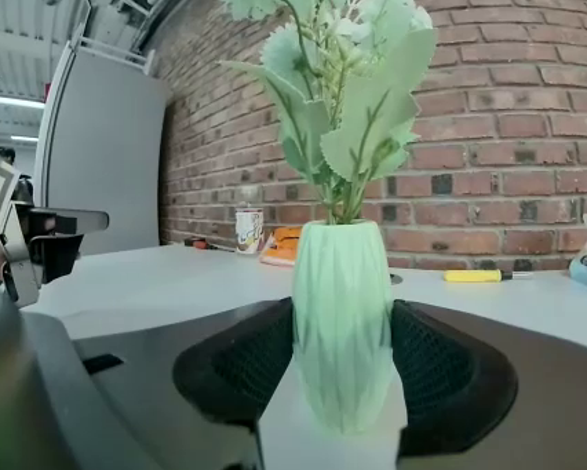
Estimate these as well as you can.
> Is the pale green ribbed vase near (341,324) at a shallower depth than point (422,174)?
yes
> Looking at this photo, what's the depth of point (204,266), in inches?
18.8 in
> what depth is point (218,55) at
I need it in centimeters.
71.1 cm
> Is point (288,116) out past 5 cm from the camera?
yes
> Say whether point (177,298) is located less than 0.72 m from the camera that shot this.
yes
